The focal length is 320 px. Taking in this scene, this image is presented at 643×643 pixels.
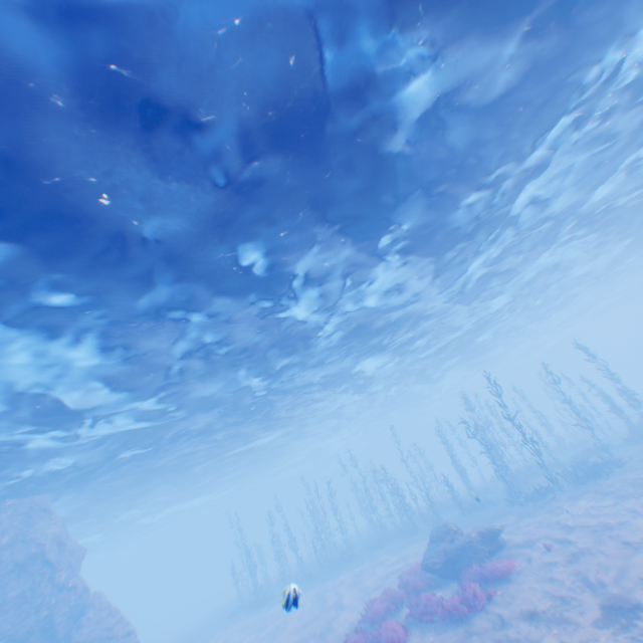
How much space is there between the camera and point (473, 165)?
38.3 ft

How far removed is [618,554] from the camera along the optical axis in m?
10.3

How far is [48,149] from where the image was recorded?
640 cm

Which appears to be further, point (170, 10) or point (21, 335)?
point (21, 335)

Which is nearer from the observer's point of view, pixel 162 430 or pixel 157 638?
pixel 162 430

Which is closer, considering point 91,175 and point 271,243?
point 91,175

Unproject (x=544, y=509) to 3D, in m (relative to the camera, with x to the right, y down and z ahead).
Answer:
(12.22, 10.35, 17.66)

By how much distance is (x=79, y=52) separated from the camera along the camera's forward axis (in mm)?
5480

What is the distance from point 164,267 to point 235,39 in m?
6.24

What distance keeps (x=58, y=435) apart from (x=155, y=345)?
843cm

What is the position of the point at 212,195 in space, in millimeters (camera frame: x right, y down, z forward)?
(-2919, -3376, 8609)

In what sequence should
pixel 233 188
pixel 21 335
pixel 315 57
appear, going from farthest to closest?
pixel 21 335
pixel 233 188
pixel 315 57

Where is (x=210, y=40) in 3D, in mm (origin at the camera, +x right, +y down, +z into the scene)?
(-2077, -5254, 6016)

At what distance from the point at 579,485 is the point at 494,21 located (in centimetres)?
2301

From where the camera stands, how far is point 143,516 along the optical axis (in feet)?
140

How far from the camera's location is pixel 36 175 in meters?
6.68

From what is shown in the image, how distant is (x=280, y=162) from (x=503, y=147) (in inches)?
331

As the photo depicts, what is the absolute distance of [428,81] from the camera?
27.5 feet

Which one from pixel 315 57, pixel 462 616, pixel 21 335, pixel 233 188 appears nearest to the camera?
pixel 315 57

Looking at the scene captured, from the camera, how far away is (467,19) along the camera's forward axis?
24.6 feet

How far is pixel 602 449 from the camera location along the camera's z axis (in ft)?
69.7

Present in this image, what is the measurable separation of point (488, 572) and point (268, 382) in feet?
47.2

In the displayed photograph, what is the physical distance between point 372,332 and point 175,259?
545 inches
